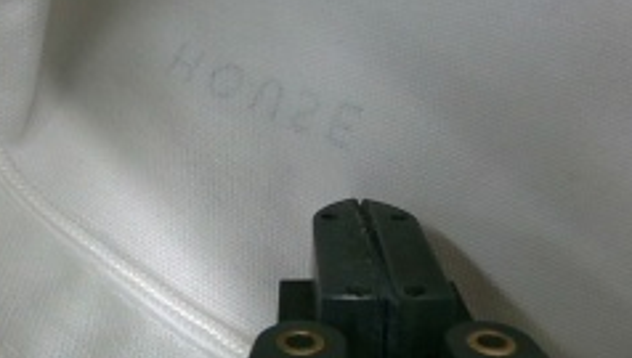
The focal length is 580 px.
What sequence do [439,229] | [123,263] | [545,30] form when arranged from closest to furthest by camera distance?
[545,30], [439,229], [123,263]

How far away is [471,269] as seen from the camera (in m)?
0.126

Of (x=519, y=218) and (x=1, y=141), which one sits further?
(x=1, y=141)

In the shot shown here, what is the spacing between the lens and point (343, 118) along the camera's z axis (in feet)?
0.433

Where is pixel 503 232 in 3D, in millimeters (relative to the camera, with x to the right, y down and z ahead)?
(39, 11, 120)

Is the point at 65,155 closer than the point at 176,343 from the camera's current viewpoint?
No

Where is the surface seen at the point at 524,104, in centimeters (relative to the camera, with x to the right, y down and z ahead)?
(3.9, -1.4, 10.8)

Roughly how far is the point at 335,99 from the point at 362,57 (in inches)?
0.46

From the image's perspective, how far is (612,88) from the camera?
3.85 inches

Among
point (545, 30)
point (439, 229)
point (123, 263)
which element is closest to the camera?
point (545, 30)

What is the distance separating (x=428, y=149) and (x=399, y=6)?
0.030 meters

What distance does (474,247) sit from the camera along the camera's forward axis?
4.90 inches

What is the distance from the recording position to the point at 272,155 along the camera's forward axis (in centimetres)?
14.0

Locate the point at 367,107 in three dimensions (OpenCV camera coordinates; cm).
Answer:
(1.1, -1.6, 12.9)

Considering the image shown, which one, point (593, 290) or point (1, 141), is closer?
point (593, 290)

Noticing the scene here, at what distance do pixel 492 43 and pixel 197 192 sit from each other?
0.079 m

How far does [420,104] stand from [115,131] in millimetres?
87

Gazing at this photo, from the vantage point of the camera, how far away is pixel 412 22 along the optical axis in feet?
0.383

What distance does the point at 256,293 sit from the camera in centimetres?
13.9

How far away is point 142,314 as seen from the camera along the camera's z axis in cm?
14.0

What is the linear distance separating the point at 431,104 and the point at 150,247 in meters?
0.079

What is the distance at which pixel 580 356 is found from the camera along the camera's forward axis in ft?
0.391
